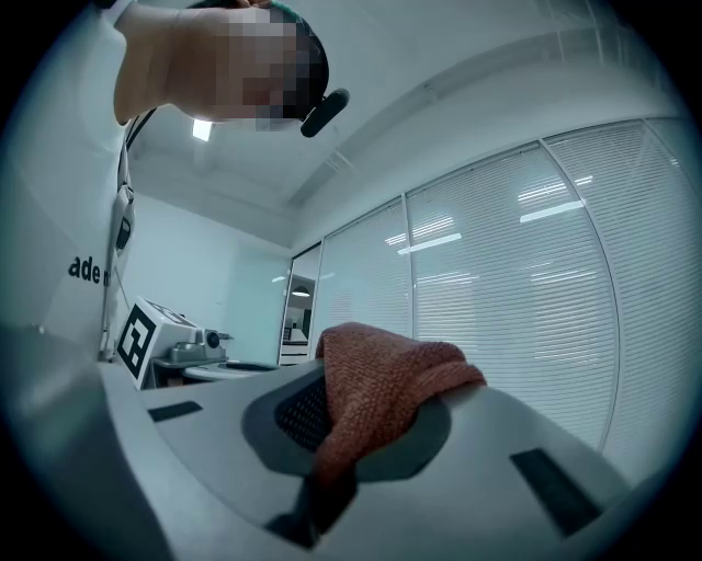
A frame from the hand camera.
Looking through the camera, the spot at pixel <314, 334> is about 1.60 m away.
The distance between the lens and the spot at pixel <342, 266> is 1.58 m.
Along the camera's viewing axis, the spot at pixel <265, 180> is 2.35 m out.
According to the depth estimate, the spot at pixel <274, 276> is 2.36 m from the camera.
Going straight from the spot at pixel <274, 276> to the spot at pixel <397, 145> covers 2.34 m.
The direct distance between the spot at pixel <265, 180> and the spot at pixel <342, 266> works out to 2.19 m.
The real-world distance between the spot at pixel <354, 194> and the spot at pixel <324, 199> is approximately 0.76 m.
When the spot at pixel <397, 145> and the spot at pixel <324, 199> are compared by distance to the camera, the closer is the spot at pixel <397, 145>.
